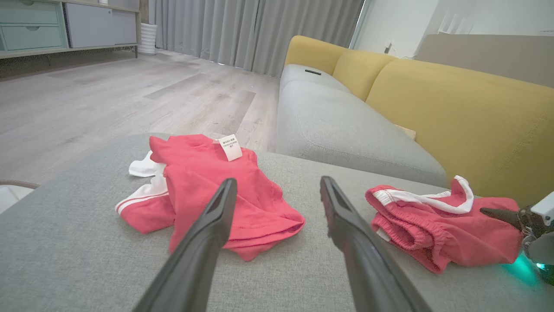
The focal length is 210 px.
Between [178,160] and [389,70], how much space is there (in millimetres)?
1546

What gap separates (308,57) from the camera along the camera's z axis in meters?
2.640

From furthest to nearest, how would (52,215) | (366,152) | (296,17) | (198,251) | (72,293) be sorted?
(296,17), (366,152), (52,215), (72,293), (198,251)

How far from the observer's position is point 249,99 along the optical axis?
2069 millimetres

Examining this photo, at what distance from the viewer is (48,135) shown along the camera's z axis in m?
0.898

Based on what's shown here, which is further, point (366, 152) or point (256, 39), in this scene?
point (256, 39)

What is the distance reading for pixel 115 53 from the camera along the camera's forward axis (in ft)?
7.866

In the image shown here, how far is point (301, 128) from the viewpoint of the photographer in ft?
2.434

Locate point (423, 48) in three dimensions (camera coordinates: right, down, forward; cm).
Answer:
(110.8, -88.8, 155.8)

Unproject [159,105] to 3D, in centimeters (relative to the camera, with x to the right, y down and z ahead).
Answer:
(-81.6, -41.7, 144.4)

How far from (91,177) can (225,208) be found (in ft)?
1.014

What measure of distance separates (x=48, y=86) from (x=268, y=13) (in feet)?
9.491

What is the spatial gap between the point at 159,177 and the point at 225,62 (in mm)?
3680

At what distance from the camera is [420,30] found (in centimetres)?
161.4

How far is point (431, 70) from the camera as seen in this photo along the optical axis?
1.016 meters

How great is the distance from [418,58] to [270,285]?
2.020 metres

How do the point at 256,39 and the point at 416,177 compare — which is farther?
the point at 256,39

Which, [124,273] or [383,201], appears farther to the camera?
[383,201]

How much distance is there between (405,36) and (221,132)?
71.37 inches

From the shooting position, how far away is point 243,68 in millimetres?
3494

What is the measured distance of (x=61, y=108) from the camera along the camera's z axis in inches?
43.70

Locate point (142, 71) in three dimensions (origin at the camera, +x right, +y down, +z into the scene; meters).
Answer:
(-1.325, -0.922, 2.038)

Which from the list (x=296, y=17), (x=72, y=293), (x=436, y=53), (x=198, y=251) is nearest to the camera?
(x=198, y=251)
